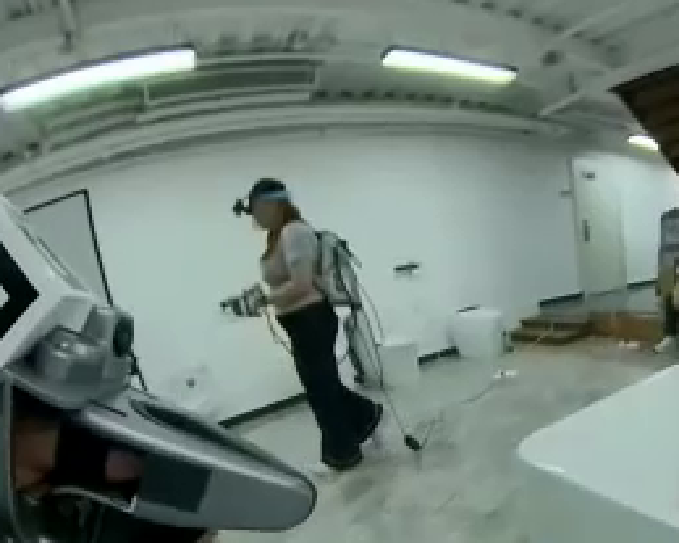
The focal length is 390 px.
What's the depth to pixel (321,536)?
a. 1.47 m b. 2.13 m c. 1.01 m
=> a
Depth reading at pixel (462,114)?
a. 4.33 m b. 1.07 m c. 2.15 m
=> a
the depth at pixel (405,347)?
a. 3.49 m b. 1.91 m
=> a
Checking: how far is pixel (496,344) from my camera right now?
a. 11.00 m b. 3.93 m c. 7.81 m d. 5.54 m
=> b
depth from camera for pixel (297,187)
a. 13.13 m b. 7.42 m c. 23.23 m d. 4.19 m
=> d
How far do you reckon pixel (462,114) is from pixel (297,187)?
a. 0.87 m b. 0.40 m c. 0.19 m d. 1.87 m
=> d
Of pixel (428,462) and pixel (155,255), is the latter farther from the camera?
a. No b. Yes
=> b
